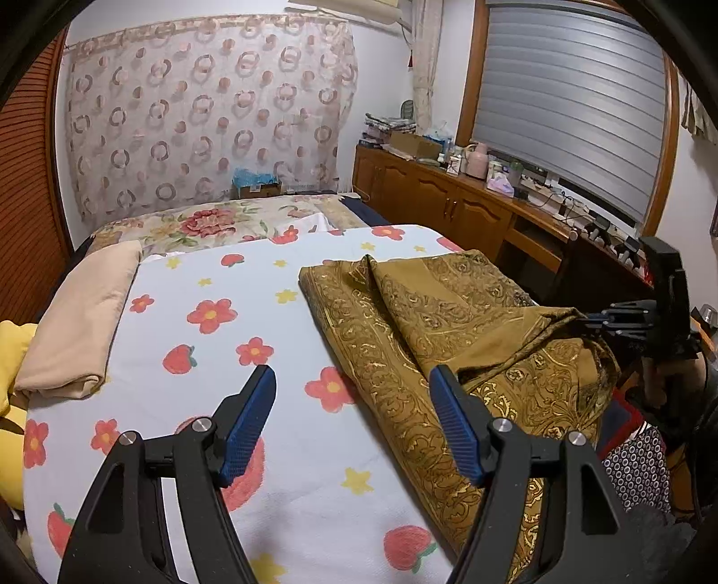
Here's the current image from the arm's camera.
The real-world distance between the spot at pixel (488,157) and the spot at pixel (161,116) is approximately 83.1 in.
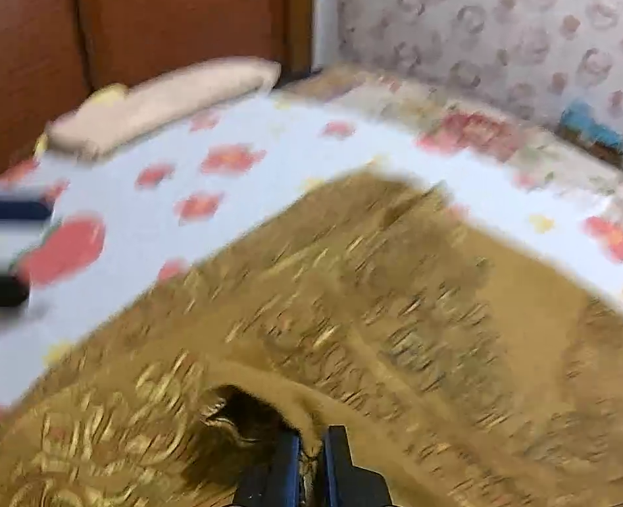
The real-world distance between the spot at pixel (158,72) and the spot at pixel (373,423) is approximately 43.0 in.
